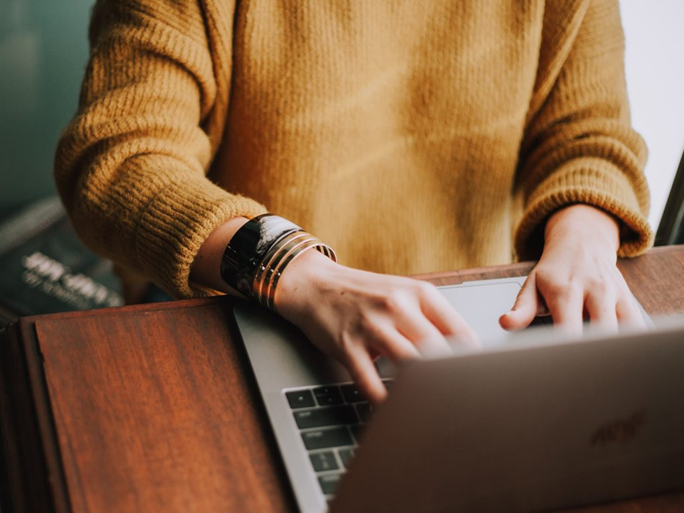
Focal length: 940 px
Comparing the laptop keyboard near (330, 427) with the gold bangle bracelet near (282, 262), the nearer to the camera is the laptop keyboard.
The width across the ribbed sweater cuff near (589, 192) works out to 4.2 inches.
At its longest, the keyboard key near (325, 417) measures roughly 1.5 inches.
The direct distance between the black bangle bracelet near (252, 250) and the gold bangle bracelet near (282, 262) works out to 1.0 inches.
